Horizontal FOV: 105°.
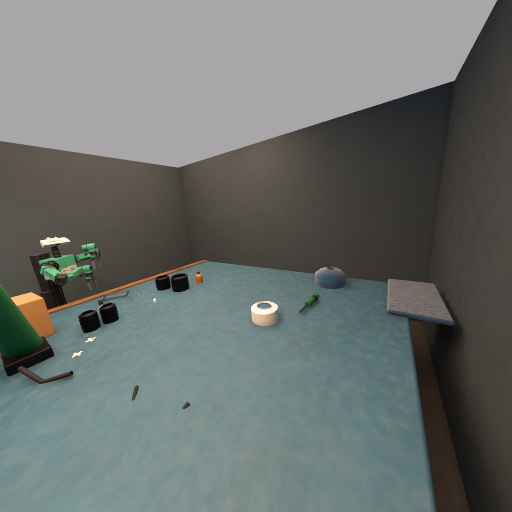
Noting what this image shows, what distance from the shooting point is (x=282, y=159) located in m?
2.963

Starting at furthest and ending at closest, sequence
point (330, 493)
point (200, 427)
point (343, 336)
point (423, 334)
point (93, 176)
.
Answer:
point (93, 176), point (423, 334), point (343, 336), point (200, 427), point (330, 493)

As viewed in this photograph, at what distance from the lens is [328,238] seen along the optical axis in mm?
2855

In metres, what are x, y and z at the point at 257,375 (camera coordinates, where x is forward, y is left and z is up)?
(0.967, -0.007, -0.597)

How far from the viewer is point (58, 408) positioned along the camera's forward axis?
0.877 metres

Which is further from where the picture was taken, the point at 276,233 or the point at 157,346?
the point at 276,233

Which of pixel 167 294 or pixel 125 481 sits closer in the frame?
pixel 125 481

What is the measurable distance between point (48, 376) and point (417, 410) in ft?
5.912

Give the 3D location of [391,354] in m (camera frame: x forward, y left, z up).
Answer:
(1.031, -0.722, -0.525)

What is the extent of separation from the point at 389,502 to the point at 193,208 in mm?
4554

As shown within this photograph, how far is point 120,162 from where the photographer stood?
11.153ft

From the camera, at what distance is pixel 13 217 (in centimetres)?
247.2

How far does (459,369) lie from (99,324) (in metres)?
2.543

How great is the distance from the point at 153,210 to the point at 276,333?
3.738 metres

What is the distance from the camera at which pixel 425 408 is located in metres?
1.452

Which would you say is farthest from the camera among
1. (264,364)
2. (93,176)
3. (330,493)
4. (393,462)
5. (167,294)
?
(93,176)

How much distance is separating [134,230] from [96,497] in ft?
12.371

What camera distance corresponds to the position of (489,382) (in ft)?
2.905

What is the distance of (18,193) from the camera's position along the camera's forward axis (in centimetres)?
249.3

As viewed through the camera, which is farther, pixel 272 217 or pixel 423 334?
pixel 272 217

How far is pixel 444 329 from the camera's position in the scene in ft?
5.157

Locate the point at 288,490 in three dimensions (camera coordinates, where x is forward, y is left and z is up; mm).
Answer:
(566, -95, -685)

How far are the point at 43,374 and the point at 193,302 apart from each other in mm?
985
